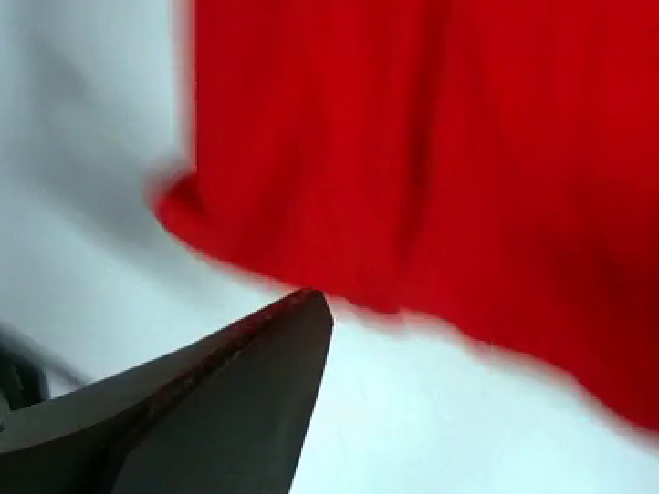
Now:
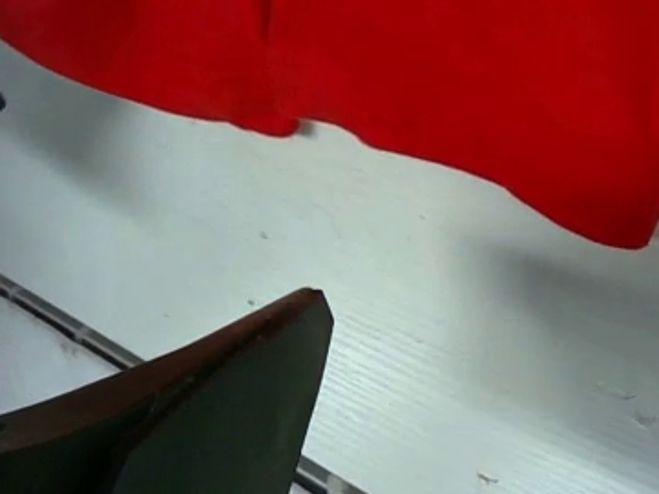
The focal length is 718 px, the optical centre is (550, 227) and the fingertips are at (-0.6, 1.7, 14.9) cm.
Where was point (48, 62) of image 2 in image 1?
[214, 260]
